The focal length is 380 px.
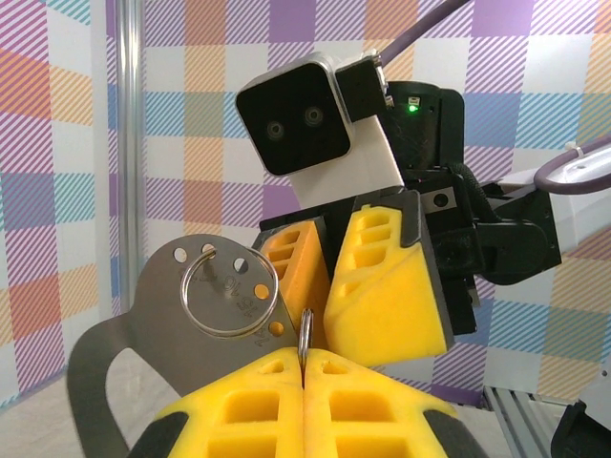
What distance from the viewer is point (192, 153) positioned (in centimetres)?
77.2

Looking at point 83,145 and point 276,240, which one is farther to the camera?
point 83,145

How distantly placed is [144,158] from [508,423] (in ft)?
2.718

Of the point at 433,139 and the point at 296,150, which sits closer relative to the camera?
the point at 296,150

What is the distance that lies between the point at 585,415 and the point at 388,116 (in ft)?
1.162

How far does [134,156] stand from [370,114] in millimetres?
736

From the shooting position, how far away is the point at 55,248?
653 mm

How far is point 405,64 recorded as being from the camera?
0.645 metres

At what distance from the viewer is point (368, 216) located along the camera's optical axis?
0.137 metres

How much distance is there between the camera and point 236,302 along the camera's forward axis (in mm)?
106

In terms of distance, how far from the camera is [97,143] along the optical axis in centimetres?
72.6

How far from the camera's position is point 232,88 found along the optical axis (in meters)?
0.731

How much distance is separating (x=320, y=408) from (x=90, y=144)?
2.569 feet

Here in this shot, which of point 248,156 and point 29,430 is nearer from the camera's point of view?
point 29,430

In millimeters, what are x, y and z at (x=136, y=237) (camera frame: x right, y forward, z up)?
(-354, 807, -15)

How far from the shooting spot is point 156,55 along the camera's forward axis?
2.491 ft

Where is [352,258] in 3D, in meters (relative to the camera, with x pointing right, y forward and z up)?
(0.016, 0.116, -0.009)
